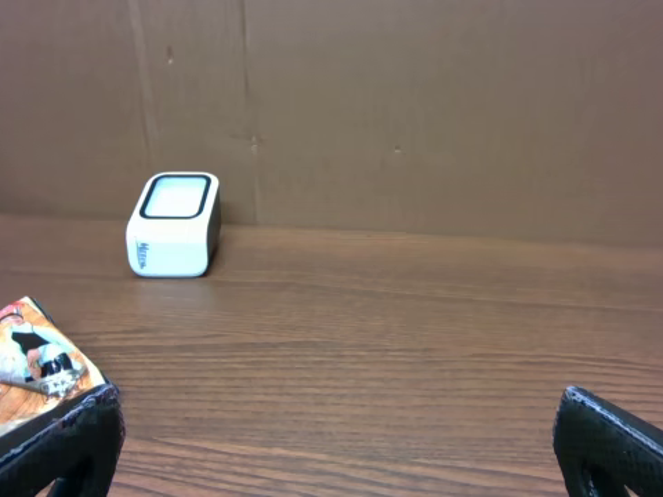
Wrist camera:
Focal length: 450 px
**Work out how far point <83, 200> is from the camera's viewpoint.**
It's about 671 millimeters away.

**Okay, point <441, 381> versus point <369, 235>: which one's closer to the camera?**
Point <441, 381> is in front.

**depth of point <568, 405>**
Roughly 89 millimeters from the viewpoint.

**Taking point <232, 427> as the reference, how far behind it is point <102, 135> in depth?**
Something like 302 millimeters.

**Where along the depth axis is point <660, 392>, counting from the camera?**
Maybe 353 millimeters.

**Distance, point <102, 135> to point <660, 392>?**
Looks like 695 millimeters.

